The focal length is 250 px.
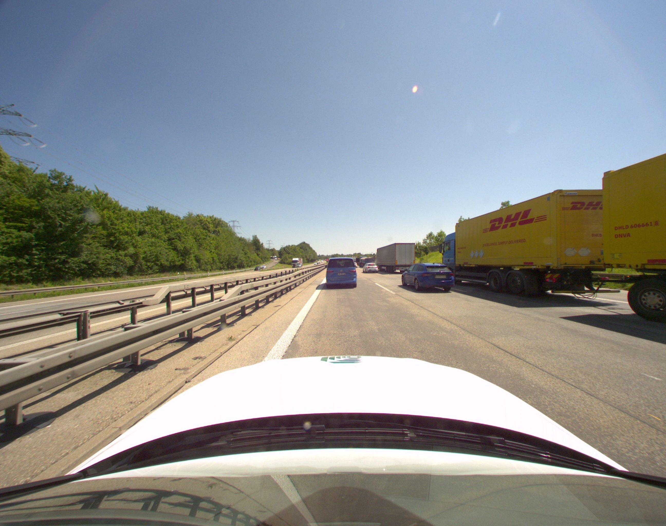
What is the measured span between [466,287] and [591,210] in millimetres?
6820

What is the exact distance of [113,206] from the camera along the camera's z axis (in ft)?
111

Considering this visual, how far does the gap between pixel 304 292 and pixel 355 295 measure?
3.42 metres

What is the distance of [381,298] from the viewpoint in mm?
10606

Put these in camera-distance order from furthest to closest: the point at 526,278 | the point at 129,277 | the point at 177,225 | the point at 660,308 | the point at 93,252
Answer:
the point at 177,225 → the point at 129,277 → the point at 93,252 → the point at 526,278 → the point at 660,308

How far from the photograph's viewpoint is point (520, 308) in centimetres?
788

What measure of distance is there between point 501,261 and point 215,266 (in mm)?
70474

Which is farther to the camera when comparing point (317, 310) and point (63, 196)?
point (63, 196)

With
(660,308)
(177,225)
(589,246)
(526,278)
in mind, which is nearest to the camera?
(660,308)

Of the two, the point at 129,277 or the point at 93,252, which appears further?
the point at 129,277

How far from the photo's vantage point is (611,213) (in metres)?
7.00

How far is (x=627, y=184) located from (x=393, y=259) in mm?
26365

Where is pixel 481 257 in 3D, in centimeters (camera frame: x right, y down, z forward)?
(768, -19, 1332)

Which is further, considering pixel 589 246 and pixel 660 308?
pixel 589 246

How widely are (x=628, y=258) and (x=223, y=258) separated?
7908 cm

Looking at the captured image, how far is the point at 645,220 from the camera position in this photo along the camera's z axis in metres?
6.22

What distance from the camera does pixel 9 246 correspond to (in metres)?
21.2

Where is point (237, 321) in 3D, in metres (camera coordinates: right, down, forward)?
(-2.67, 1.59, 6.67)

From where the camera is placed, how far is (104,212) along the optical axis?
1212 inches

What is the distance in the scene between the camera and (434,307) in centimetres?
826

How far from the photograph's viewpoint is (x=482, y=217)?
13.1 meters

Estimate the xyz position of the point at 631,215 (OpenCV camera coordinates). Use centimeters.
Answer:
(771, -118, 654)

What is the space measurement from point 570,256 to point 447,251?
8.88m
